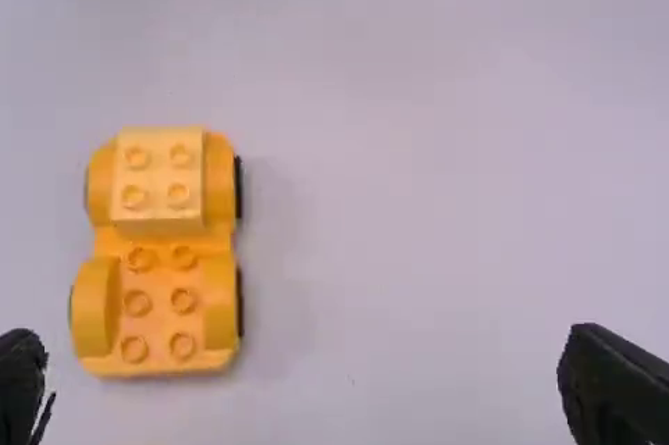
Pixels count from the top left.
lateral correction for the car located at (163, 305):
left
forward end effector travel left to the car:
81 mm
jaw tips to the paler block forward along the approach axis:
98 mm
end effector lateral offset to the paler block:
left by 53 mm
